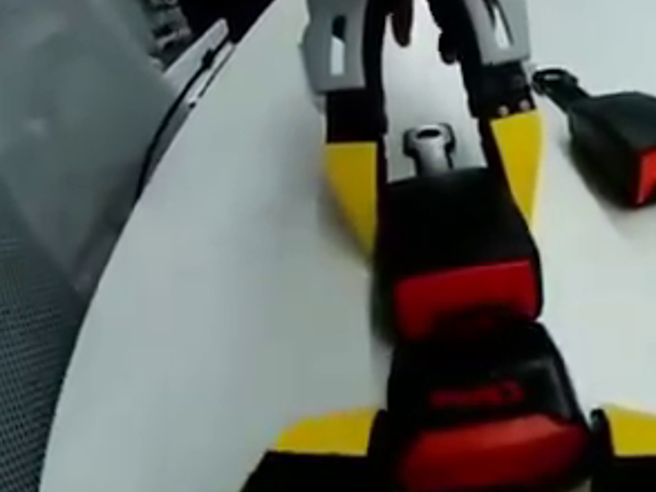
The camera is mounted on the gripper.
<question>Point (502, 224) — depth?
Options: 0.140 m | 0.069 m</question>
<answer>0.140 m</answer>
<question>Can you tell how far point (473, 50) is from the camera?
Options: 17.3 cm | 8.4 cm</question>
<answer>17.3 cm</answer>
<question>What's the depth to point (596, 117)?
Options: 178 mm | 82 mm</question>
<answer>178 mm</answer>
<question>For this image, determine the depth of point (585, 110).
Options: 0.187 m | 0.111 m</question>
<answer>0.187 m</answer>
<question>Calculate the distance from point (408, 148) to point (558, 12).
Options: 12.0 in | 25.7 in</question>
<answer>12.0 in</answer>
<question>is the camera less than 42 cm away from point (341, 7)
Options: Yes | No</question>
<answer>Yes</answer>
